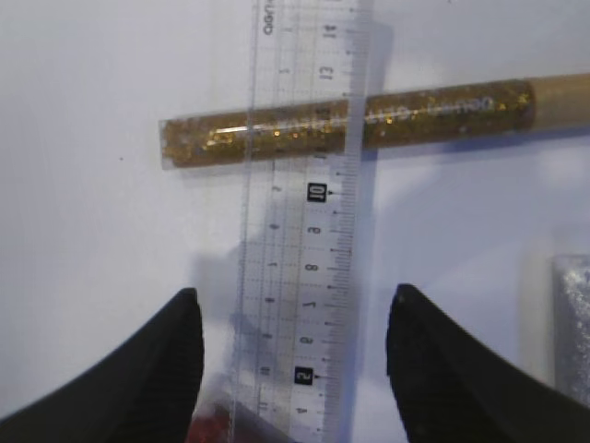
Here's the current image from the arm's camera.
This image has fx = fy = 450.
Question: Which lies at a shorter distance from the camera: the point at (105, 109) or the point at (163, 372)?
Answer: The point at (163, 372).

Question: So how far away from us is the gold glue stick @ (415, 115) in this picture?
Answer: 11.6 centimeters.

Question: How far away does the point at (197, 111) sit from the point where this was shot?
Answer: 13.5 centimeters.

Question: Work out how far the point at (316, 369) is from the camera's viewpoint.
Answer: 12.2 centimeters.

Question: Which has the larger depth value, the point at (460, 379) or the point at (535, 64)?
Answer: The point at (535, 64).

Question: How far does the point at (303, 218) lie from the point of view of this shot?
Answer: 12.3 centimeters.

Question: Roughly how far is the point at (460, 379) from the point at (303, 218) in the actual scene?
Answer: 5.9 centimeters.

